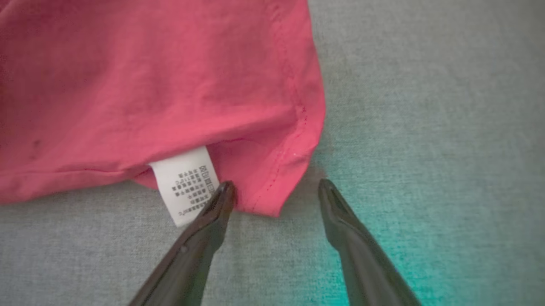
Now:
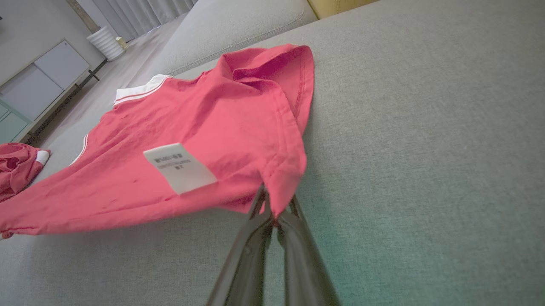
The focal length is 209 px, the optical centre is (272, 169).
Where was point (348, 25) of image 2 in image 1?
out of view
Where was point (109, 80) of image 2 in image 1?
out of view
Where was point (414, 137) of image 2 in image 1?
[477, 206]
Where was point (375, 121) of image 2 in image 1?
[409, 155]
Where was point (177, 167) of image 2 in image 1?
moved
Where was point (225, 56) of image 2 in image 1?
out of view
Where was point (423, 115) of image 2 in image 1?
[495, 160]
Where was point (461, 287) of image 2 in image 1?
out of view
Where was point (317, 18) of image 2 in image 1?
out of view
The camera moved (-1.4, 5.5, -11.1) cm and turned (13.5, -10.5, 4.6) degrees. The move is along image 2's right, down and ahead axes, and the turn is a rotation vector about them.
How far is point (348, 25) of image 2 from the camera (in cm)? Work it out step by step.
Same point in image 1: out of view, so can't triangulate
Depth by eye ≈ 32.3 cm
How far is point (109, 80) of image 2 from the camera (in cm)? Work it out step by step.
Same point in image 1: out of view, so can't triangulate
Depth by eye ≈ 226.3 cm
